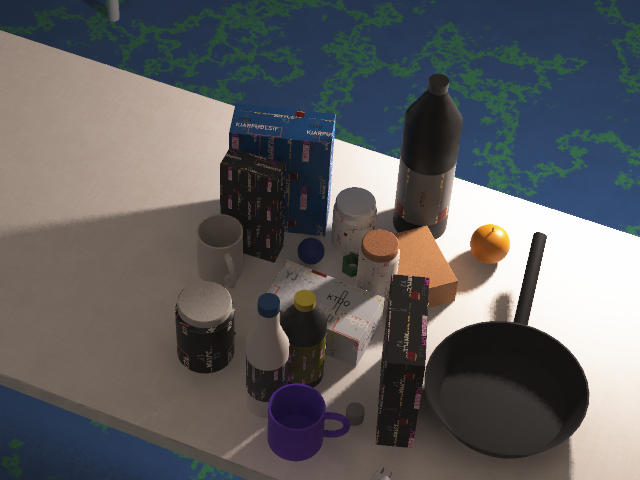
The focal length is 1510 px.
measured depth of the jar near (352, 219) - 2.34 meters
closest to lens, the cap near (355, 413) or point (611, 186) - the cap near (355, 413)
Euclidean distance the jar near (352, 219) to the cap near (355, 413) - 0.32 meters
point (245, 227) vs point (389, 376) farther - point (245, 227)
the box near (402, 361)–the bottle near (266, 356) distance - 0.19 meters
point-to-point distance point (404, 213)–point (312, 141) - 0.22 meters
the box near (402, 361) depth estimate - 2.02 meters
